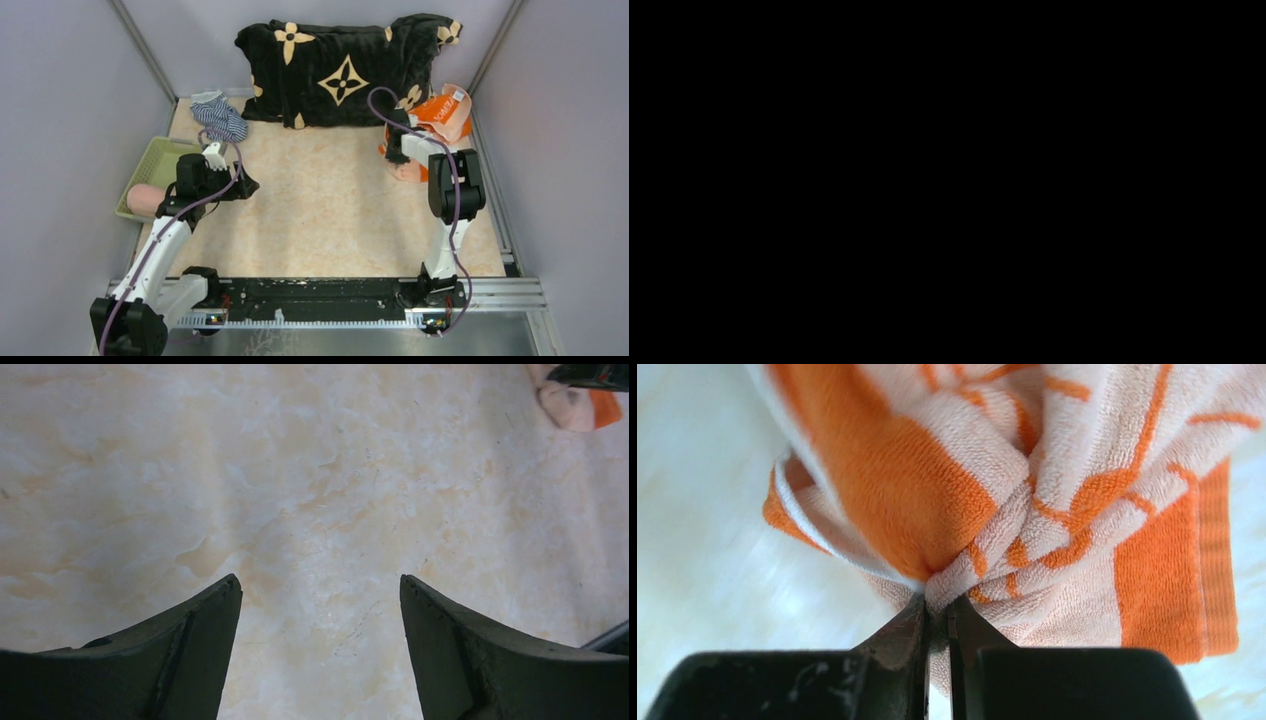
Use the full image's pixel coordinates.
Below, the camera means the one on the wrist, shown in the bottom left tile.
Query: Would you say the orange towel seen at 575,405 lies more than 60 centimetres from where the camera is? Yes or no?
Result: No.
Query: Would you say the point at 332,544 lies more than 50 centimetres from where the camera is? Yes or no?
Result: No.
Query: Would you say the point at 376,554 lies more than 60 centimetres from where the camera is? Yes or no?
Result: No.
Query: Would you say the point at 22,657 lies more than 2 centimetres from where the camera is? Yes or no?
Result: Yes.
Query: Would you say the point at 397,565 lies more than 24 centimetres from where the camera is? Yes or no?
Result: Yes.
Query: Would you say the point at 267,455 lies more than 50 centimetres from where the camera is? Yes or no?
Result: No.
